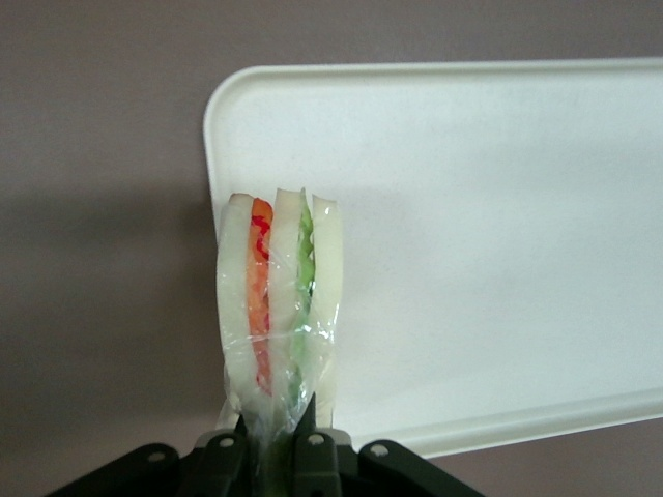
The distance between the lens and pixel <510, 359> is twelve inches.
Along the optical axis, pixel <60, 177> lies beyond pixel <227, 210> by three inches.
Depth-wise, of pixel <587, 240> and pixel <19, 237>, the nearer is pixel <19, 237>.
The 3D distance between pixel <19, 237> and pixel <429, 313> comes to ten inches.
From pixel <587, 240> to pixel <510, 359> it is four inches.
